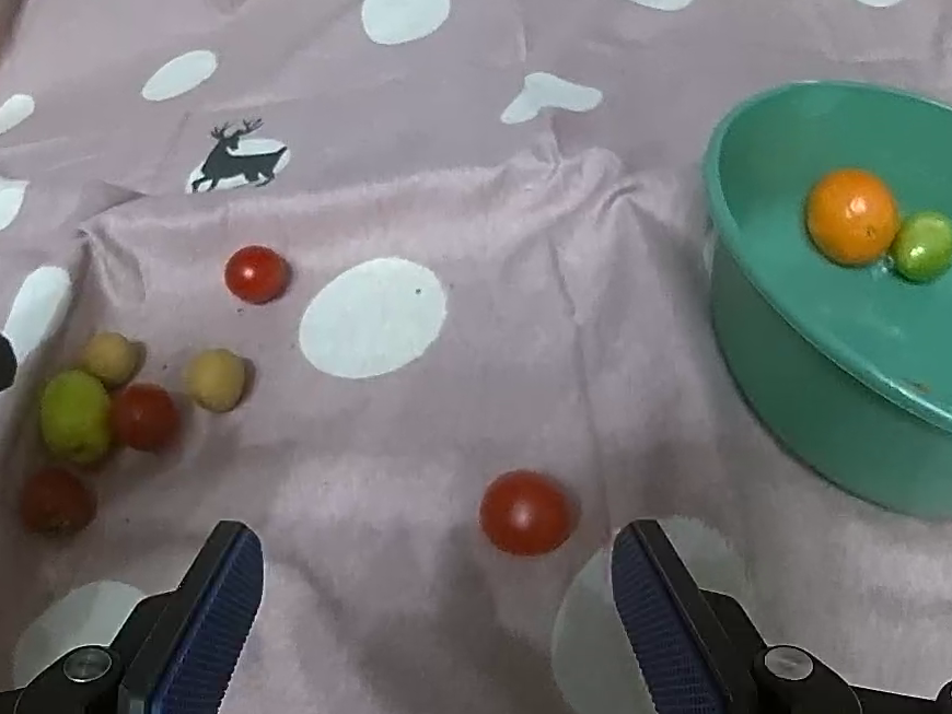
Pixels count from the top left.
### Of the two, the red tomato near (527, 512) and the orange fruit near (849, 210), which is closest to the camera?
the red tomato

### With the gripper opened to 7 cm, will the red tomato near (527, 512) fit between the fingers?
yes

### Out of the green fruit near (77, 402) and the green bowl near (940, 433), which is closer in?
the green bowl

